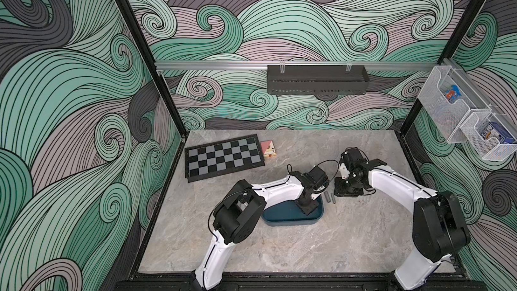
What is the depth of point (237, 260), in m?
0.823
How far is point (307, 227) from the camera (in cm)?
90.5
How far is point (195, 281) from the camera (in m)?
0.642
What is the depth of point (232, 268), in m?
0.808
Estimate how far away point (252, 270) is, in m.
0.806
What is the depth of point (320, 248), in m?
0.854
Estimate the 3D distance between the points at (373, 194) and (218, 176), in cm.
66.0
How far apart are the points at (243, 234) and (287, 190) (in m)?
0.167
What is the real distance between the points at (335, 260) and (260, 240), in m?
0.281
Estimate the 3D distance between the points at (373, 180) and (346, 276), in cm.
40.2
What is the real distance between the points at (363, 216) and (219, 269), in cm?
59.0
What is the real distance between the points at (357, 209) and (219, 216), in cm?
61.4
